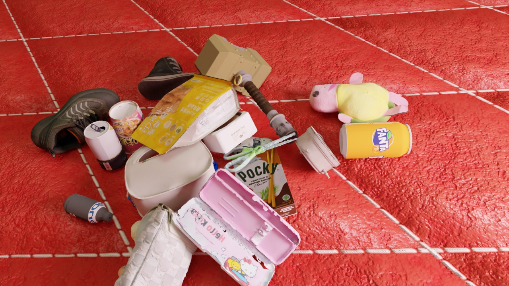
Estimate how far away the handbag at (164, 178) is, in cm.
79.3
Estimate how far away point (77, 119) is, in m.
0.87
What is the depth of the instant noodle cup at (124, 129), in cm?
89.6
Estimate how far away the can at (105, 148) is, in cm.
84.2
